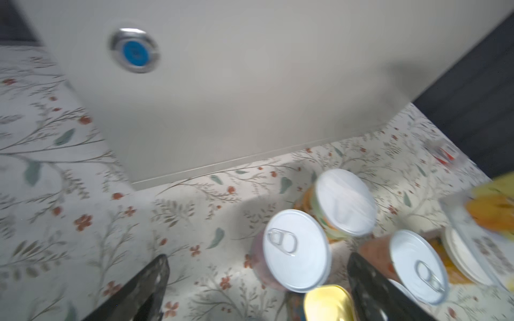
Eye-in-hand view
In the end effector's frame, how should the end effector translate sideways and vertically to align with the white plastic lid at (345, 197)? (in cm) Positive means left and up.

-10.3, -4.0

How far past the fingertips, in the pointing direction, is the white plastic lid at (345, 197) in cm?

10.4

